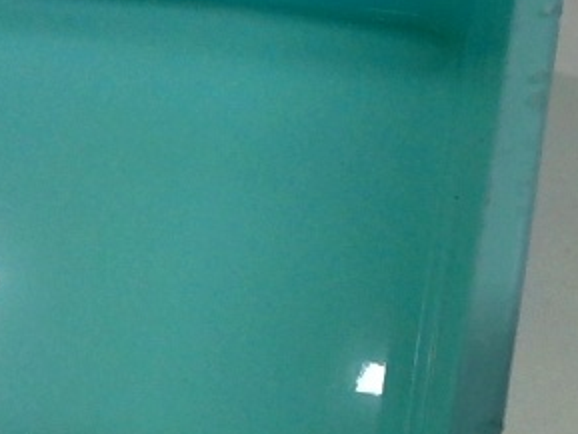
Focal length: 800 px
the surface at (167, 251) camera distance: 16.7cm
range to the surface at (215, 431): 15.5cm
camera range to the surface at (209, 343): 16.0cm
camera depth of the surface at (207, 263): 16.5cm
